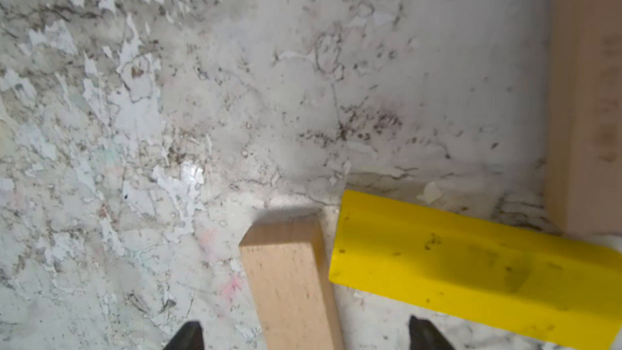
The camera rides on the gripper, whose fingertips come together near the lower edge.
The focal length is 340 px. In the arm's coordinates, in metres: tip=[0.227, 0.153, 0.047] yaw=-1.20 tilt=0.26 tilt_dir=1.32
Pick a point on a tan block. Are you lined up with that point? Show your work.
Tan block: at (299, 321)
Going straight down, the gripper lands at: (317, 271)
Gap right in the image ≈ -0.007 m
Gap up in the image ≈ -0.023 m
Image right, in the arm's axes = (cos(yaw), sin(yaw)) = (cos(-1.20), sin(-1.20)) = (0.362, -0.932)
Image up, in the arm's axes = (-sin(yaw), cos(yaw)) = (0.932, 0.362)
Move = gap right · image right + gap up · image up = -0.007 · (0.362, -0.932) + (-0.023) · (0.932, 0.362) = (-0.024, -0.002) m
Target = tip + move = (0.227, 0.153) + (-0.024, -0.002) = (0.203, 0.151) m
Distance to move = √((-0.024)² + (-0.002)²) = 0.024 m
Lined up (within 0.02 m)? 0.024 ≥ 0.02, so no
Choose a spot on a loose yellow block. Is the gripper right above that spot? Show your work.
Loose yellow block: at (481, 274)
Going straight down, the gripper lands at: (317, 271)
Gap right in the image ≈ 0.053 m
Gap up in the image ≈ 0.009 m
Image right, in the arm's axes = (cos(yaw), sin(yaw)) = (cos(-1.20), sin(-1.20)) = (0.362, -0.932)
Image up, in the arm's axes = (-sin(yaw), cos(yaw)) = (0.932, 0.362)
Move = gap right · image right + gap up · image up = 0.053 · (0.362, -0.932) + 0.009 · (0.932, 0.362) = (0.028, -0.046) m
Target = tip + move = (0.227, 0.153) + (0.028, -0.046) = (0.255, 0.107) m
Distance to move = √(0.028² + (-0.046)²) = 0.054 m
Lined up (within 0.02 m)? 0.054 ≥ 0.02, so no
